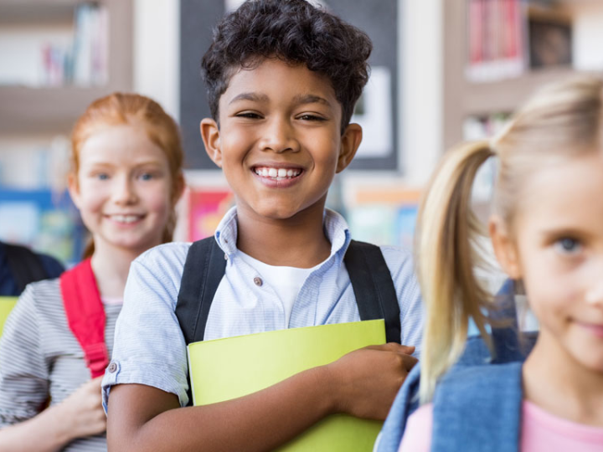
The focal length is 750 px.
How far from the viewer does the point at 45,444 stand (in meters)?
1.06

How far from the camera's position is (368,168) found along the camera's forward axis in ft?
10.6

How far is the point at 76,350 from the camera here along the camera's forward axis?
1134 mm

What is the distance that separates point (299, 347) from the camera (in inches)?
33.3

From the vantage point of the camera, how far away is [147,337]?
34.2 inches

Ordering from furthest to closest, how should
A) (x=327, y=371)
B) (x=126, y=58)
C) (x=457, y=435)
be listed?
(x=126, y=58), (x=327, y=371), (x=457, y=435)

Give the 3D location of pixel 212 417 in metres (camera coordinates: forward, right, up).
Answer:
(0.80, -0.10, -0.21)

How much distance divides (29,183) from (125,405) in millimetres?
2514

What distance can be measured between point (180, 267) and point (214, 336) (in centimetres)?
11

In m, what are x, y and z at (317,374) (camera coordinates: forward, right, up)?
(0.82, 0.02, -0.16)

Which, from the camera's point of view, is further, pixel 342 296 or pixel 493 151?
pixel 342 296

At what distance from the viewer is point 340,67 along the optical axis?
98 centimetres

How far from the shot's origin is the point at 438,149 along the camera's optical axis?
3186 mm

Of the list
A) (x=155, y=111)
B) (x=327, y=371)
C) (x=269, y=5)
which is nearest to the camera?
(x=327, y=371)

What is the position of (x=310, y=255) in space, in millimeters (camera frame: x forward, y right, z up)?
(992, 11, -39)

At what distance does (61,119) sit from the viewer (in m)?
3.05

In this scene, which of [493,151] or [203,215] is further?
[203,215]

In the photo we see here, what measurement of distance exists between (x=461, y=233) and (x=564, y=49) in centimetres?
258

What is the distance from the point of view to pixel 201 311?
2.97 feet

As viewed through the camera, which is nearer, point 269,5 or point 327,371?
point 327,371

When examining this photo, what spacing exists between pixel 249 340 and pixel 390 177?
8.07 ft

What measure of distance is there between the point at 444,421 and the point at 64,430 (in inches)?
24.5

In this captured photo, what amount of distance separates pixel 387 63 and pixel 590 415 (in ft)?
8.85
